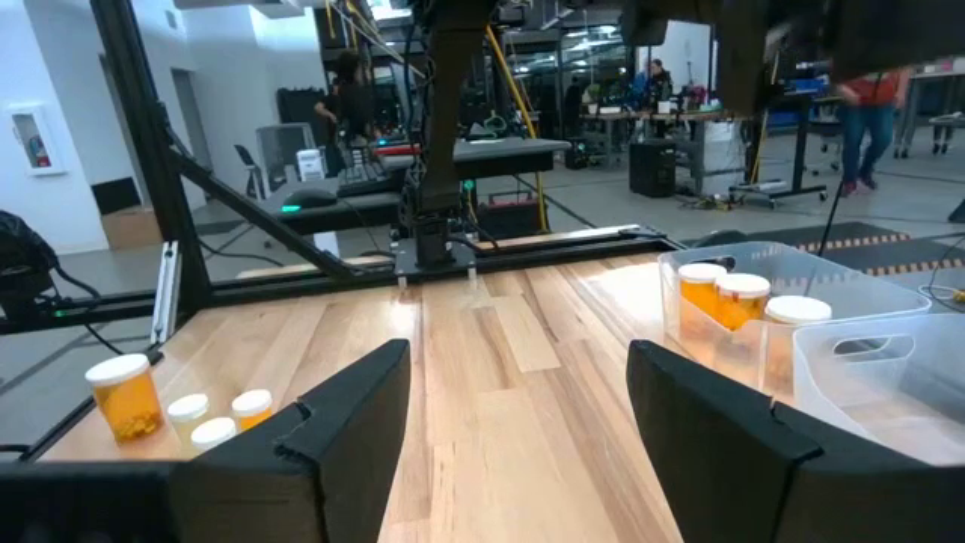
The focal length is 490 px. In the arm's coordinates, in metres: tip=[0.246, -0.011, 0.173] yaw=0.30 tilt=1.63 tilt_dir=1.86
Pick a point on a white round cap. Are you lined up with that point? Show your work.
White round cap: pixel (115, 370)
Where the gripper would land if lowered vertically: below the picture
Offset right in the picture ≈ -0.335 m
Offset up in the picture ≈ 0.268 m
Picture right, in the arm's axes = (cos(yaw), sin(yaw)) = (cos(0.30), sin(0.30)) = (0.955, 0.296)
Picture up, in the arm's axes = (-sin(yaw), cos(yaw)) = (-0.296, 0.955)
Move = offset right × picture right + offset up × picture up = -0.335 × (0.955, 0.296) + 0.268 × (-0.296, 0.955) = (-0.399, 0.157) m
New position = tip + move = (0.246, -0.011) + (-0.399, 0.157) = (-0.153, 0.146) m
Length of the move = √((-0.399)² + 0.157²) = 0.429 m
Lined up (within 0.02 m)? 0.429 ≥ 0.02, so no
